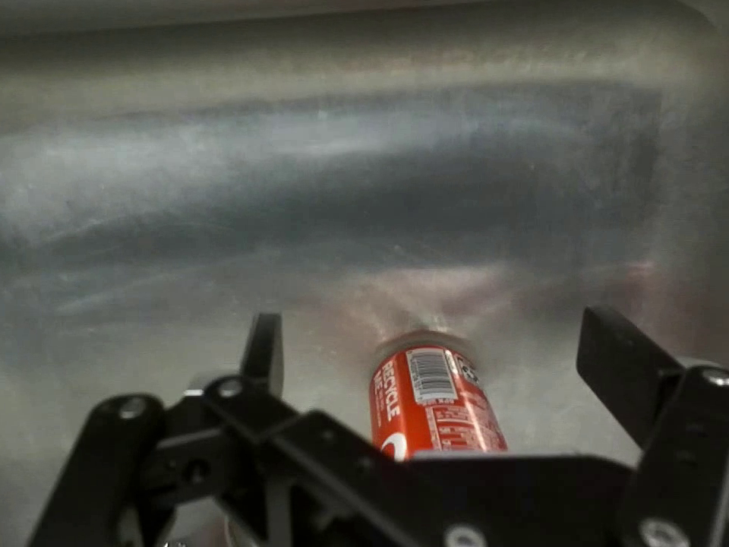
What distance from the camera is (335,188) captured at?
9.58 inches

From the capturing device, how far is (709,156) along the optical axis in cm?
22.8

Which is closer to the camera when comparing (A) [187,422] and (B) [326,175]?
(A) [187,422]

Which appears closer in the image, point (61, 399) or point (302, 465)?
point (302, 465)

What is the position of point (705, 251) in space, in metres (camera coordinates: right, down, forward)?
(0.139, -0.009, 0.238)

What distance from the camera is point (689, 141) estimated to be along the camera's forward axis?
23.1cm

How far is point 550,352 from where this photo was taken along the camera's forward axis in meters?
0.29

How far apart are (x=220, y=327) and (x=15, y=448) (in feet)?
0.41

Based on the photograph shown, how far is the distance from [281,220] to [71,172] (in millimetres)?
92

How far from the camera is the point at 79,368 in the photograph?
0.27 m

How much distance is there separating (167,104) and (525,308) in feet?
0.62

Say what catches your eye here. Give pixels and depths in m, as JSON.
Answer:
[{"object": "soda can", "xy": [431, 399], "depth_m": 0.238}, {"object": "sink", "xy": [230, 175], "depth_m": 0.237}]

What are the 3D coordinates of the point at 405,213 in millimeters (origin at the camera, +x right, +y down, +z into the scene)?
(18, -27, 251)

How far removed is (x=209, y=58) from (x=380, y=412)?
0.17 metres

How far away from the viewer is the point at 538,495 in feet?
0.28

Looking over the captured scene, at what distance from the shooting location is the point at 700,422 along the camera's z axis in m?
0.10

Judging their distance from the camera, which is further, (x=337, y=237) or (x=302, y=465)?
(x=337, y=237)

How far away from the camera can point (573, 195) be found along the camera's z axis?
9.95 inches
